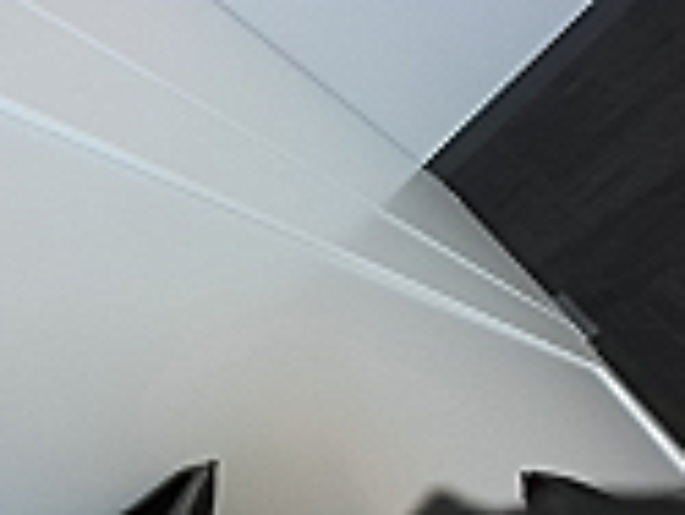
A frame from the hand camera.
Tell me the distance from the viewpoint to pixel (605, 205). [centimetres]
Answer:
105.8cm
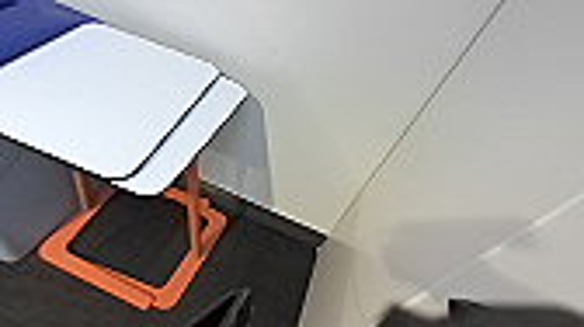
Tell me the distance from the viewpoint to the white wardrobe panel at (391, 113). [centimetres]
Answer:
89.4cm
